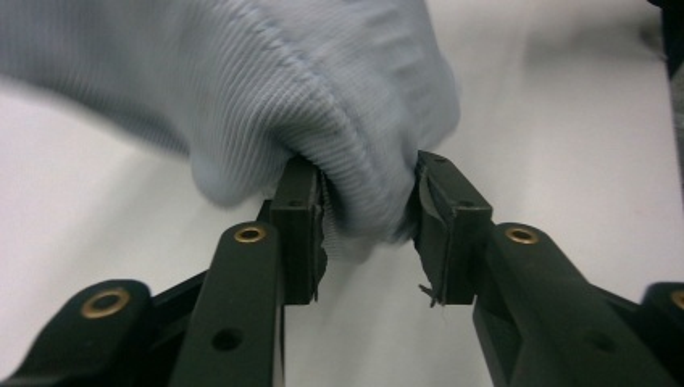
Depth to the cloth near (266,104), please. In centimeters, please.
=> The cloth near (266,104) sits about 8.7 cm away.
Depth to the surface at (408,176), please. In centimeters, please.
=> The surface at (408,176) sits about 10.4 cm away.
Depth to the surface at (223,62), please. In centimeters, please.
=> The surface at (223,62) sits about 8.8 cm away.
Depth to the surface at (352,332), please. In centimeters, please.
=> The surface at (352,332) sits about 14.6 cm away.
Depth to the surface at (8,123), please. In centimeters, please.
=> The surface at (8,123) sits about 25.1 cm away.
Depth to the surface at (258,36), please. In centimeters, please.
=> The surface at (258,36) sits about 8.4 cm away.
